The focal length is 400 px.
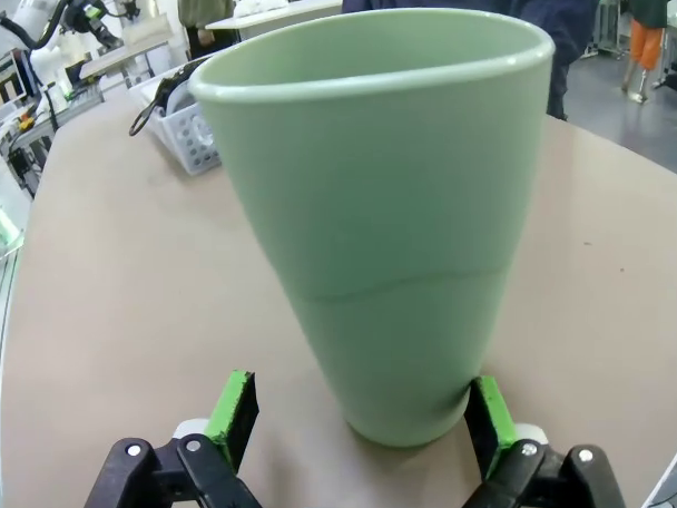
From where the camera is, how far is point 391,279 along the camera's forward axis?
89 millimetres

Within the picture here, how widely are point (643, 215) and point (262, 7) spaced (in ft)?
6.71

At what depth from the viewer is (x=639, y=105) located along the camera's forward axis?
2171 mm

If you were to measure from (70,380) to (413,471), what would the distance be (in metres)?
0.23

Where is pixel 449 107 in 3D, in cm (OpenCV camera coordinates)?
(1.7, -2.3, 5.9)

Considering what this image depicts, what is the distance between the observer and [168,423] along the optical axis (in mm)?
192

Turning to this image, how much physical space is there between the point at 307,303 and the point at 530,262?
0.611 ft

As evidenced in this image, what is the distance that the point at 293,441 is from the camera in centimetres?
17.7

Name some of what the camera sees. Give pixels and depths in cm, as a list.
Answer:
- cup (384,206): 7.4 cm

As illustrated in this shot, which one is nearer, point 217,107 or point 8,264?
point 217,107

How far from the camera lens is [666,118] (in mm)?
2010

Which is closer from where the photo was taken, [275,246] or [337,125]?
[337,125]

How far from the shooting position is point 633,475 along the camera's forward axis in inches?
5.00

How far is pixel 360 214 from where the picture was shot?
0.248ft

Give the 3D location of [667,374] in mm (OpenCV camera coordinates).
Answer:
(178, 65, 158)

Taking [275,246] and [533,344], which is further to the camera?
[533,344]

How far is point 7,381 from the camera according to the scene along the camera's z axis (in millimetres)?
226

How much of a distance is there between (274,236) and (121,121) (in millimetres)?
765
